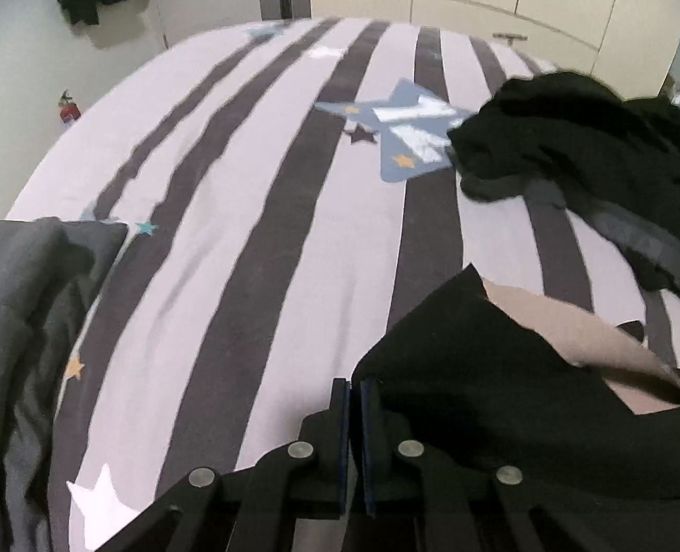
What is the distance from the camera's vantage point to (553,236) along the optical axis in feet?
0.663

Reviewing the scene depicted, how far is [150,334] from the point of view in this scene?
16.5 centimetres

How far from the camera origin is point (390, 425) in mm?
83

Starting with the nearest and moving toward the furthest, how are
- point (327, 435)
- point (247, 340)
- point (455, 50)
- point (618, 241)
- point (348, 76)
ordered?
point (327, 435)
point (247, 340)
point (618, 241)
point (348, 76)
point (455, 50)

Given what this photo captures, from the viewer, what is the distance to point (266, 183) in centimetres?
23.2

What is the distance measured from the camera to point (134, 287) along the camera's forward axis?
0.183 meters

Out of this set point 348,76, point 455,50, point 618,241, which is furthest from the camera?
point 455,50

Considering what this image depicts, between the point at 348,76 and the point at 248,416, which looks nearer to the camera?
the point at 248,416

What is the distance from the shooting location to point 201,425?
0.138 metres

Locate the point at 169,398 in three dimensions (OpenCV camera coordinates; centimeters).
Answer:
(-9.4, 6.4, 14.5)

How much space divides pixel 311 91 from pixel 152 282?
0.268 meters

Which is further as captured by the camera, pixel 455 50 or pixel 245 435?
pixel 455 50

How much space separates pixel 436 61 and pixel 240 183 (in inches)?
14.53

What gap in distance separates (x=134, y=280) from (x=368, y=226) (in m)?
0.166

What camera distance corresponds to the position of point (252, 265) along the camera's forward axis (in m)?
0.191

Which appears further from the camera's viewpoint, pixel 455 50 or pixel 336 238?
pixel 455 50

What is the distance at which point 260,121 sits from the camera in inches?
11.22

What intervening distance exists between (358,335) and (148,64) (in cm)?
76.3

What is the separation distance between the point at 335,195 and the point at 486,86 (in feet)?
1.028

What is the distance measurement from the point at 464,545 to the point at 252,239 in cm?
19.7

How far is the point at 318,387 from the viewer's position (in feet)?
0.493

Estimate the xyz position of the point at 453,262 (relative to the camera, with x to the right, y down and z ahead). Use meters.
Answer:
(0.071, -0.009, 0.190)

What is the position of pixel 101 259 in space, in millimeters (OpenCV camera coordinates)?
(-177, -16, 186)
